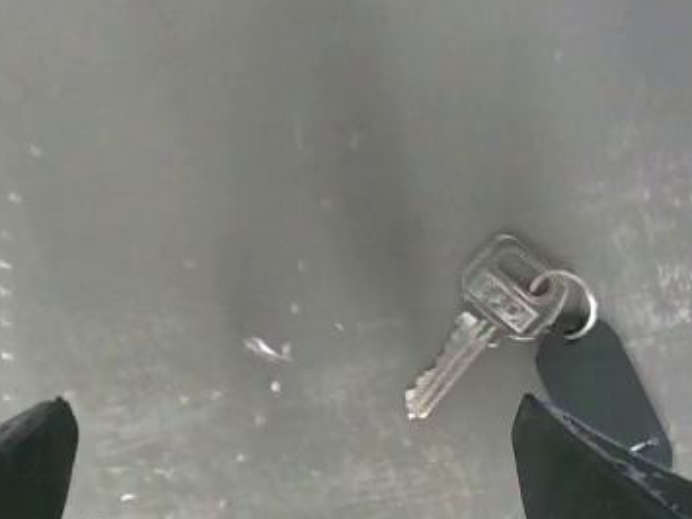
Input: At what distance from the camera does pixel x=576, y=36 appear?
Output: 0.189 m
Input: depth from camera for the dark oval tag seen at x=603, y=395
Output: 0.192 m
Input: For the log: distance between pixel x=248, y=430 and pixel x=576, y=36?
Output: 0.134 m
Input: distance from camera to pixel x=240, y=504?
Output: 0.218 m
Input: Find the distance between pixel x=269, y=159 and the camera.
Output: 0.207 m
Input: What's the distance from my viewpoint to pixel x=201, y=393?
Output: 0.217 m
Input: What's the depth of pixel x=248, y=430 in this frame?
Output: 0.216 m
